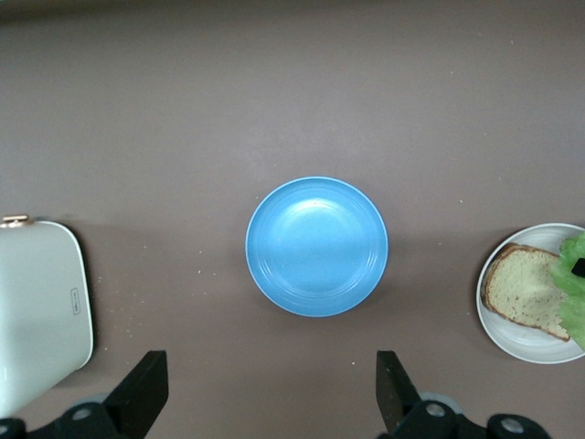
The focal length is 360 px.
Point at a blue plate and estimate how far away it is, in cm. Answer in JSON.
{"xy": [315, 238], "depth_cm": 51.1}
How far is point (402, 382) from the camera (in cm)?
12.0
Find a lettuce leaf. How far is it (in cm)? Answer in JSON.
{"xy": [571, 310], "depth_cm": 43.9}
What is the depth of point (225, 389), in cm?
55.0
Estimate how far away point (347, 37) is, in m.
0.489
